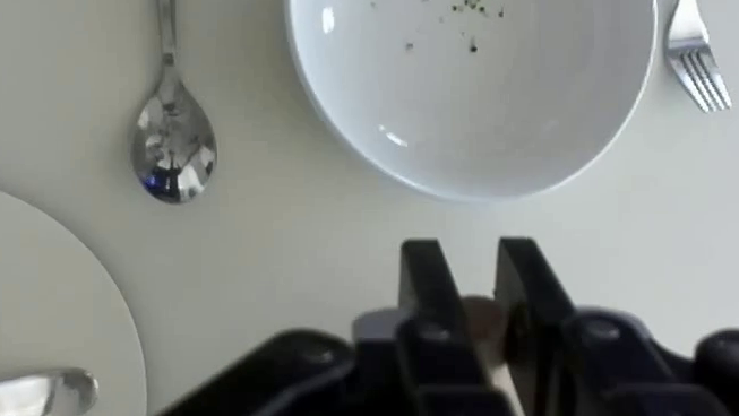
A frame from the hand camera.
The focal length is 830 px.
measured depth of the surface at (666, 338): 47.4 cm
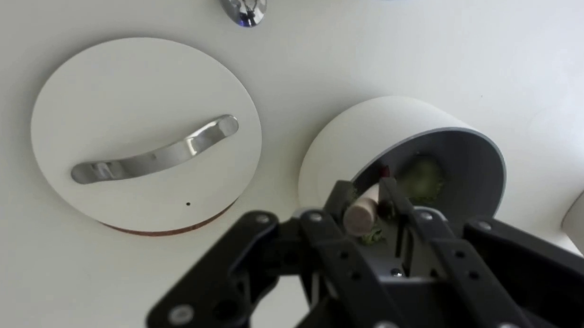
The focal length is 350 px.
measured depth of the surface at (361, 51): 36.5 cm
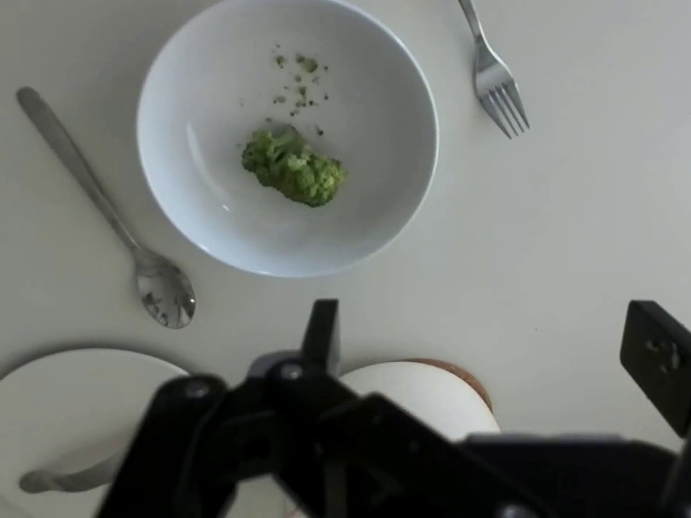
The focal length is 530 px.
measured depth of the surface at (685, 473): 7.3 cm
